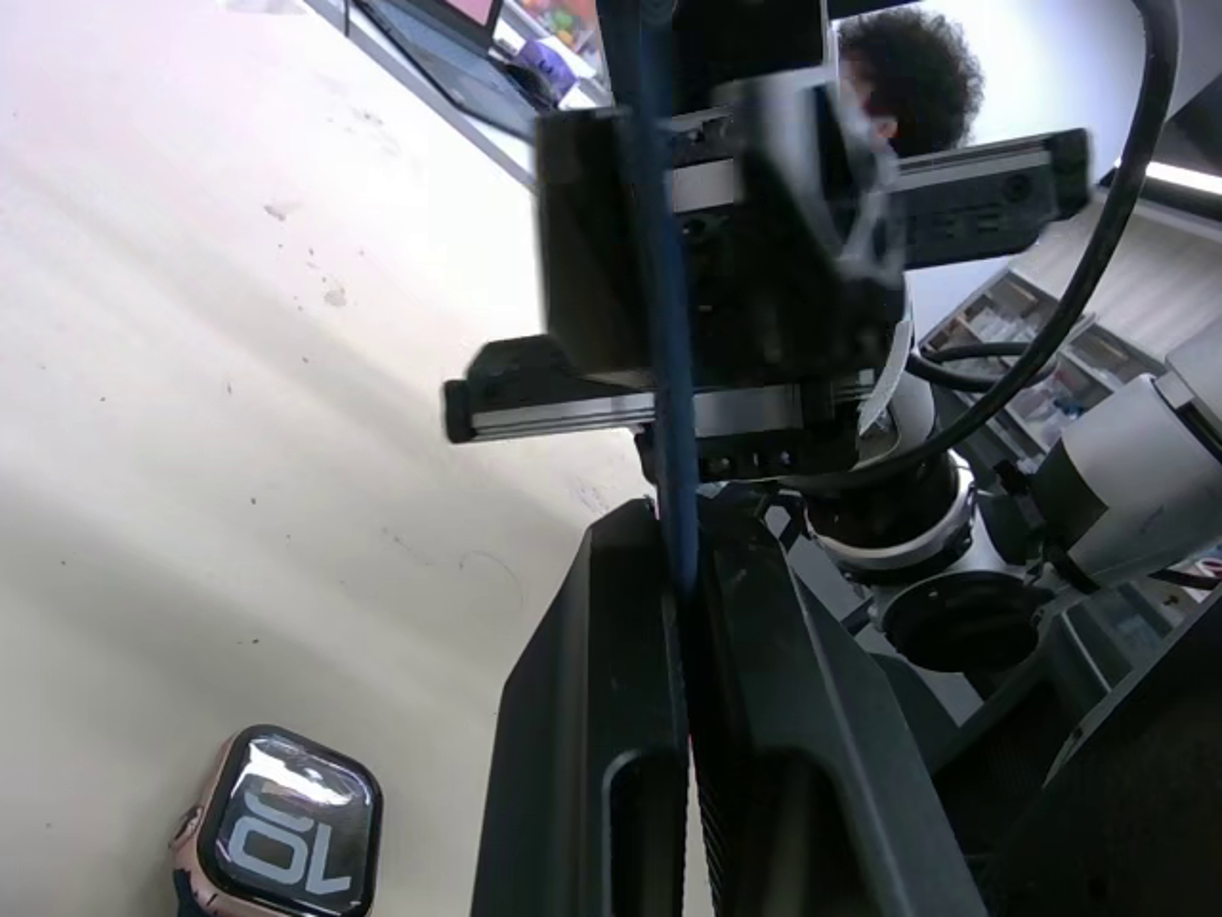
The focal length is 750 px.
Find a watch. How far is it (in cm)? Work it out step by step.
Position in the image: (281, 835)
Opposite edges: (182, 821), (379, 821)
Apparent size = 379 - 182 = 197 px
True size ≈ 3.7 cm
Depth = focal length * true size / apparent size = 750 * 3.7 / 197 = 14.1 cm
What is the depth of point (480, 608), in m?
0.23
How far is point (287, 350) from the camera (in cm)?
25.3
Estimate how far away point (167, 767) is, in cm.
14.7
